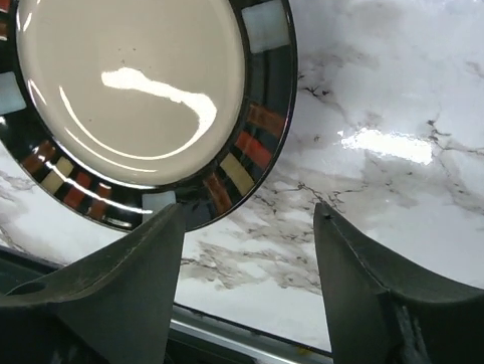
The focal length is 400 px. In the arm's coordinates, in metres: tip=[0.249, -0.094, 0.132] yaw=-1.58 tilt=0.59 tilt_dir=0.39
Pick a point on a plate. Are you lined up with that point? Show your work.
Plate: pixel (131, 42)
Spot straight below the gripper: (300, 130)
Error right in the picture ≈ -0.104 m
Error up in the picture ≈ 0.057 m
Picture right, in the arm's axes = (cos(yaw), sin(yaw)) = (cos(-1.58), sin(-1.58)) = (-0.009, -1.000)
Picture up, in the arm's axes = (-sin(yaw), cos(yaw)) = (1.000, -0.009)
Move = error right · picture right + error up · picture up = -0.104 · (-0.009, -1.000) + 0.057 · (1.000, -0.009) = (0.058, 0.103) m
Target = tip + move = (0.249, -0.094) + (0.058, 0.103) = (0.307, 0.009) m
Distance to move = √(0.058² + 0.103²) = 0.118 m
Lined up (within 0.02 m)? 0.118 ≥ 0.02, so no
